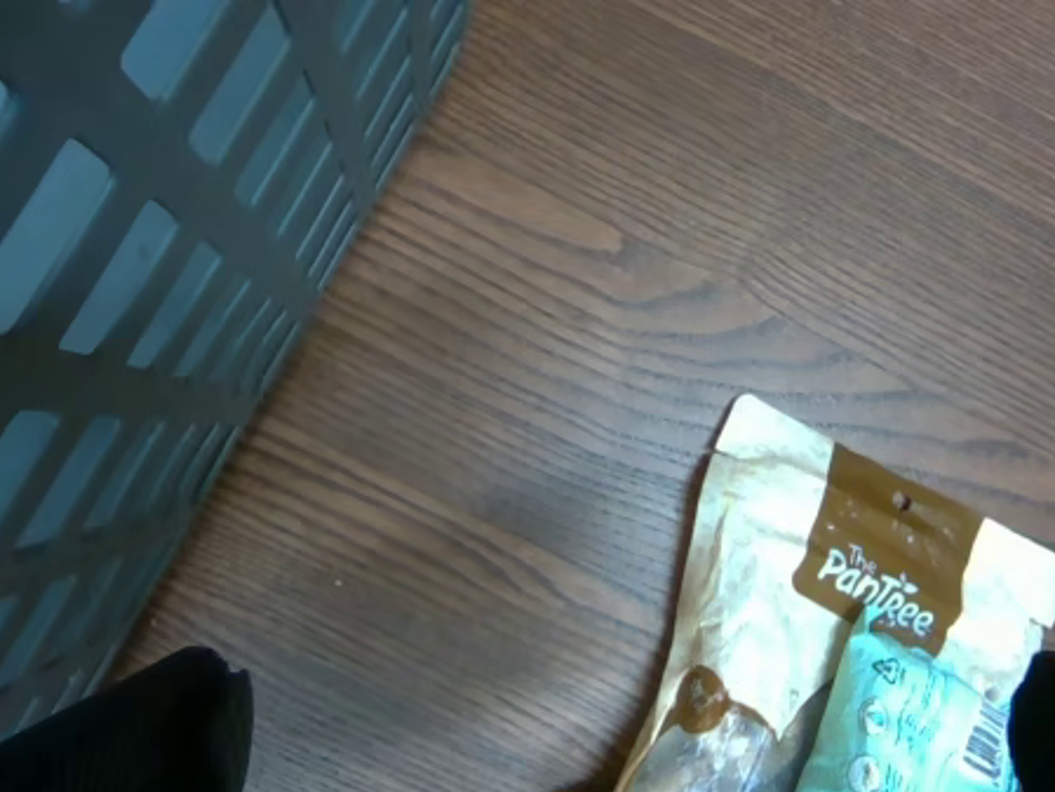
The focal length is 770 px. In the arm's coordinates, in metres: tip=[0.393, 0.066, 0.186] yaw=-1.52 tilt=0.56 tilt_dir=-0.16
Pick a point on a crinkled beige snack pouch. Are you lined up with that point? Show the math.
Crinkled beige snack pouch: pixel (823, 539)
Spot straight below the gripper: (533, 559)
Error right in the picture ≈ 0.106 m
Error up in the picture ≈ 0.010 m
Picture right, in the arm's axes = (cos(yaw), sin(yaw)) = (cos(-1.52), sin(-1.52)) = (0.051, -0.999)
Picture up, in the arm's axes = (-sin(yaw), cos(yaw)) = (0.999, 0.051)
Move = error right · picture right + error up · picture up = 0.106 · (0.051, -0.999) + 0.010 · (0.999, 0.051) = (0.015, -0.105) m
New position = tip + move = (0.393, 0.066) + (0.015, -0.105) = (0.408, -0.039) m
Distance to move = √(0.015² + (-0.105)²) = 0.106 m
Lined up (within 0.02 m)? 0.106 ≥ 0.02, so no
